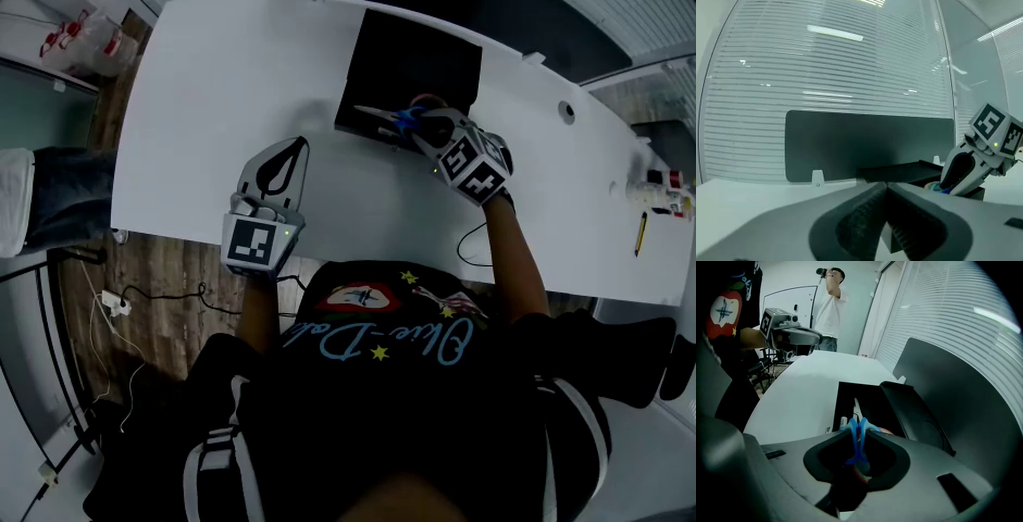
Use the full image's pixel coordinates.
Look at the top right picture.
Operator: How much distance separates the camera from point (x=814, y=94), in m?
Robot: Around 0.483 metres.
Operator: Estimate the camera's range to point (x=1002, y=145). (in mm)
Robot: Maybe 136 millimetres.
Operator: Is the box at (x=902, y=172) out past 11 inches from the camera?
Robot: Yes.
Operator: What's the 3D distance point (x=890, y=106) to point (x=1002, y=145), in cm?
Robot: ~46.1 centimetres
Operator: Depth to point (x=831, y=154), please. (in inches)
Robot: The camera is 18.0 inches from point (x=831, y=154).
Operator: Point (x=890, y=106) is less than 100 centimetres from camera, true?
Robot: Yes.
